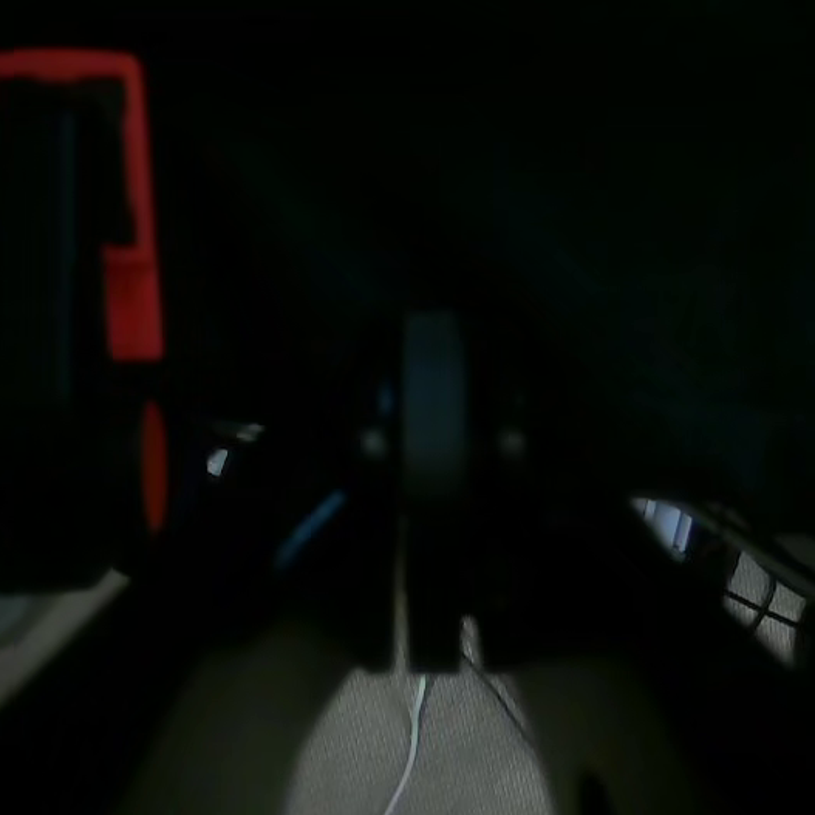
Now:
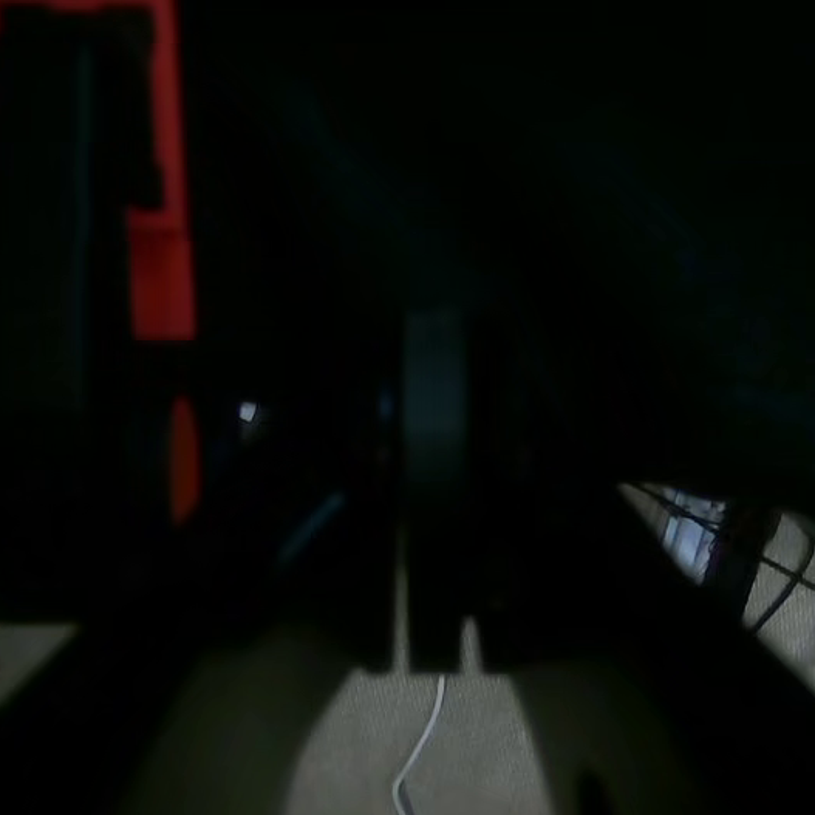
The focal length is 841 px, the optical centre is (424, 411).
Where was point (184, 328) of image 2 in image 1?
[154, 350]
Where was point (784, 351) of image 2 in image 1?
[680, 361]
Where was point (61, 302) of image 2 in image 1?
[48, 318]
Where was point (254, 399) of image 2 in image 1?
[224, 418]
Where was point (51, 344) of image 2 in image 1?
[40, 353]
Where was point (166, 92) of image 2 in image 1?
[136, 147]
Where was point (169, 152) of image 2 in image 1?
[139, 197]
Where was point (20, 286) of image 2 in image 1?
[14, 306]
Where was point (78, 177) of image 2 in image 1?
[62, 215]
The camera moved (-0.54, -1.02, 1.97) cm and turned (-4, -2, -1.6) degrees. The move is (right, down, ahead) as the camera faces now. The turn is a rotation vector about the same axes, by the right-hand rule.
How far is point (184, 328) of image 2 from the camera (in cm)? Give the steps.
Same point in image 1: (154, 350)
Lens distortion: small
Without the rotation = (154, 350) rotated by (4, 2, 1.6) degrees = (187, 284)
Parallax in y = 284 - 328 = -44 px
Pixels from centre = 284 - 411 = -127 px
Depth = (focal length * move down - pixels from centre * move ahead) / parallax = (841 * (-1.02) - (-127) * 1.97) / (-44) = (-857.82 - (-250.19)) / (-44) = -607.63 / (-44) = 13.8 cm
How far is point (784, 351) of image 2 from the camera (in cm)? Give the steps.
Same point in image 1: (680, 361)
Lens distortion: small
Without the rotation = (680, 361) rotated by (4, 2, 1.6) degrees = (716, 309)
Parallax in x = 716 - 784 = -68 px
Pixels from centre = 716 - 424 = 292 px
Depth = (focal length * move right - pixels from centre * move ahead) / parallax = (841 * (-0.54) - 292 * 1.97) / (-68) = (-454.14 - 575.24) / (-68) = -1029.38 / (-68) = 15.1 cm
